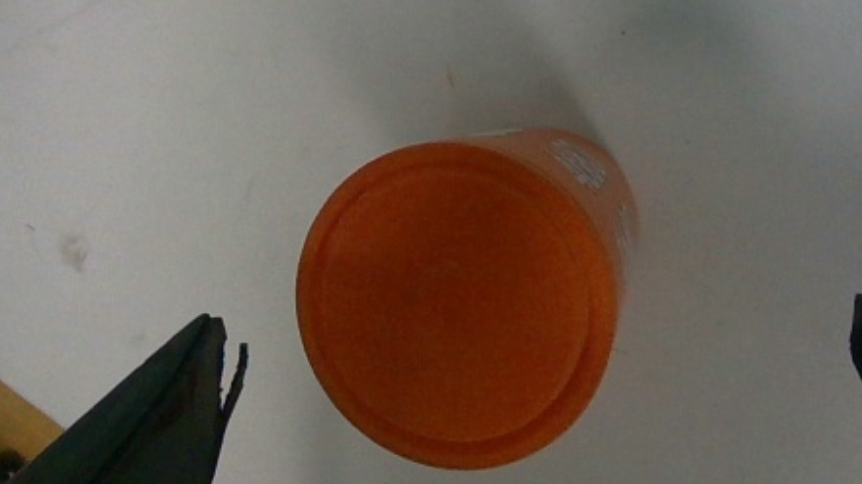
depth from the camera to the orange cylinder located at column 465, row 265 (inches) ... 4.1
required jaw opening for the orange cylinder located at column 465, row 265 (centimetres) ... 4.5
